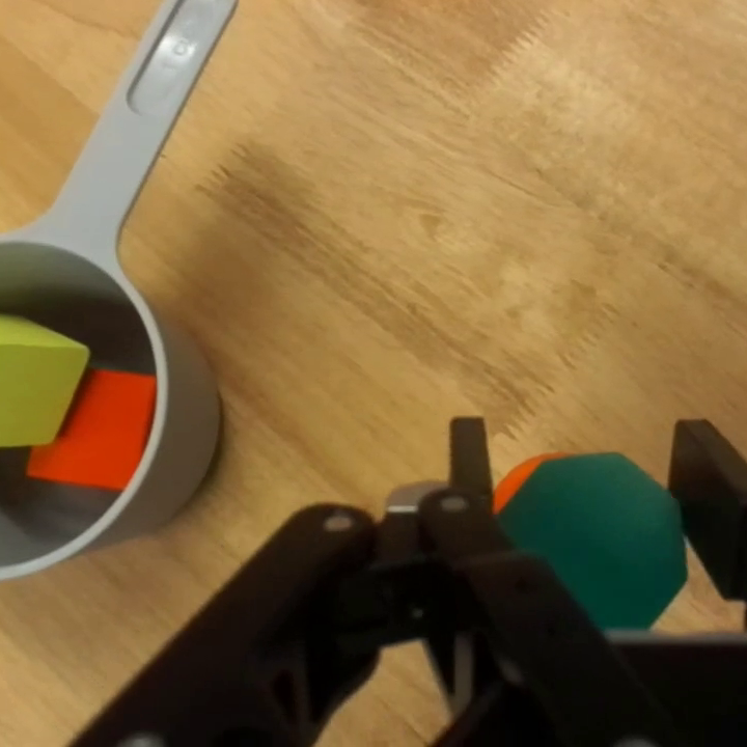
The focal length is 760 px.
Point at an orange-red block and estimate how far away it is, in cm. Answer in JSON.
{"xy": [94, 452], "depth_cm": 21.2}
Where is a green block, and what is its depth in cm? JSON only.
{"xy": [588, 517], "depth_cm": 15.4}
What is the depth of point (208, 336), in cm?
25.0
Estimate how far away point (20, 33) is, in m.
0.273
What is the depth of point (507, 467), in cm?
23.6
